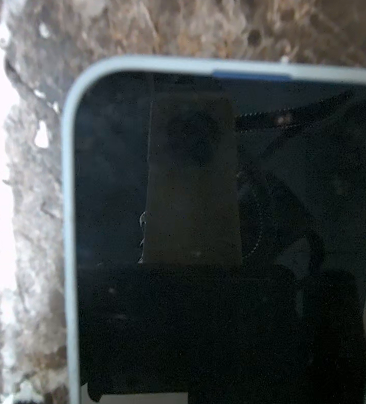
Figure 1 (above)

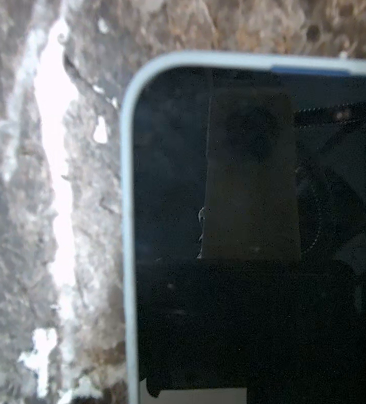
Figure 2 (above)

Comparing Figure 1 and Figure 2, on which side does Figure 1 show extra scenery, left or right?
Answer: Right
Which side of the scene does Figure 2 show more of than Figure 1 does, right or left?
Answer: Left
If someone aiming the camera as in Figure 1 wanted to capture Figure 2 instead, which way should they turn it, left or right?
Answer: Left
